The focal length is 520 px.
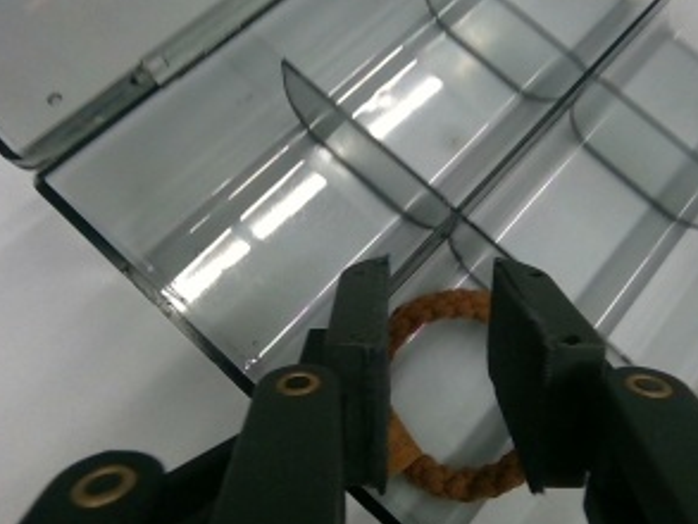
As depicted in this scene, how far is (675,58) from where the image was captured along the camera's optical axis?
0.559 feet

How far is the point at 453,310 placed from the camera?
13.4 centimetres

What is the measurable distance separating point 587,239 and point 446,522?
9.0 centimetres

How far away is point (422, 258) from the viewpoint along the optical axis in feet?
0.477

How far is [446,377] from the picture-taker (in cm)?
13.9

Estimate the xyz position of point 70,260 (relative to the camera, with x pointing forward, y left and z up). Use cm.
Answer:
(14.5, 7.4, 0.0)

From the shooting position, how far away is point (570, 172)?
0.512 feet

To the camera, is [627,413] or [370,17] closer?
[627,413]

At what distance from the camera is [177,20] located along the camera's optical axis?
162 mm

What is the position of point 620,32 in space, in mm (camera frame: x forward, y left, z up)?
(173, -95, 80)

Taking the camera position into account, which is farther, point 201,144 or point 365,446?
point 201,144

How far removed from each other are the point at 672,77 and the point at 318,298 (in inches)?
5.61

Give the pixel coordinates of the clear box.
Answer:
(248,208)

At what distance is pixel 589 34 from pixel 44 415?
0.656ft

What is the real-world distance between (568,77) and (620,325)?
0.268 feet

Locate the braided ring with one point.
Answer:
[451,396]

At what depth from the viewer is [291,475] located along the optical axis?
0.177 ft

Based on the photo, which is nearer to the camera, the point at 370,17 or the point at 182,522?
the point at 182,522

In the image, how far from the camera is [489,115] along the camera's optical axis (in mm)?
160
